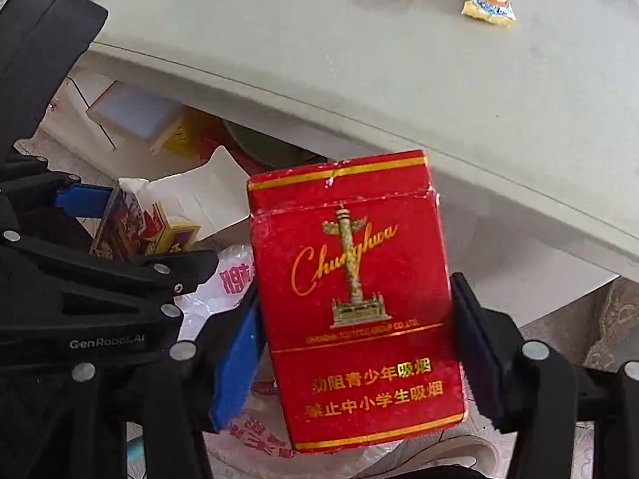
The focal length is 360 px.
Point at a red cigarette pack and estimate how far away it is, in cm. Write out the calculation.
Pixel: (350, 262)
Opposite edges: (262, 316), (449, 289)
Span in the image = sqrt((449 - 262)**2 + (316 - 289)**2) = 189 px
Real span ~ 5.3 cm
Depth = focal length * real span / span in the image = 360 * 5.3 / 189 = 10.1 cm
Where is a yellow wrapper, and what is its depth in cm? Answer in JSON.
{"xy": [487, 4], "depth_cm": 21.6}
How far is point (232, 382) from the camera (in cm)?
7.2
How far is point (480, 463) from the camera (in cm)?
38.7
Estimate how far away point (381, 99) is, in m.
0.179
